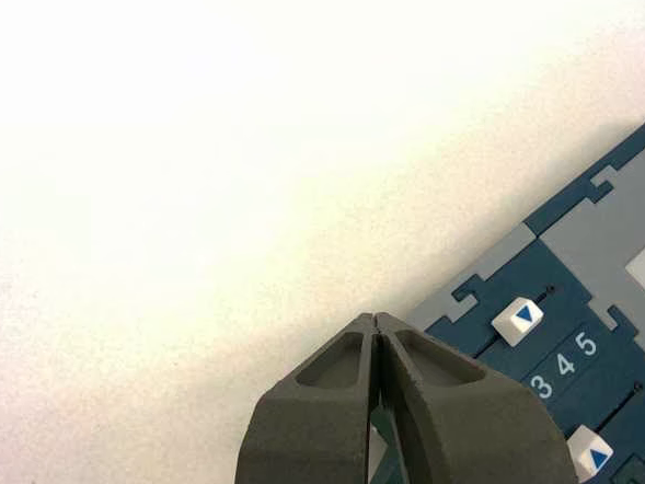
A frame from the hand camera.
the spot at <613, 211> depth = 23.2 centimeters
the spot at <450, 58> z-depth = 36.4 centimeters
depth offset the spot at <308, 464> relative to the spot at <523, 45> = -30.6 centimeters
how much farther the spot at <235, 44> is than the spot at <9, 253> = 6.5 centimeters
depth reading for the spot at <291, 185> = 31.7 centimeters
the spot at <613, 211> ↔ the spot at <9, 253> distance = 33.9 centimeters
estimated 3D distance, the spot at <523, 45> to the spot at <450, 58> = 6.6 centimeters
